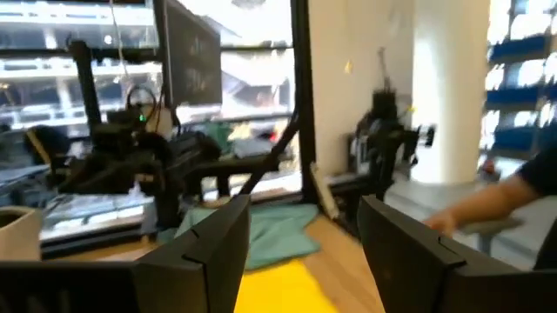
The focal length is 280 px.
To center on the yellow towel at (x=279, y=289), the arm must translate left.
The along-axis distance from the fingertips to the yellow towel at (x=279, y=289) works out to 0.245 m.
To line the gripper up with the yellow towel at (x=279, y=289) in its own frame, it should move 0.013 m left and 0.284 m down.
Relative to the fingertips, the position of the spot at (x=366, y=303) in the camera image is lower.
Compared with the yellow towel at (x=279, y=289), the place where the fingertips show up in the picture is higher.
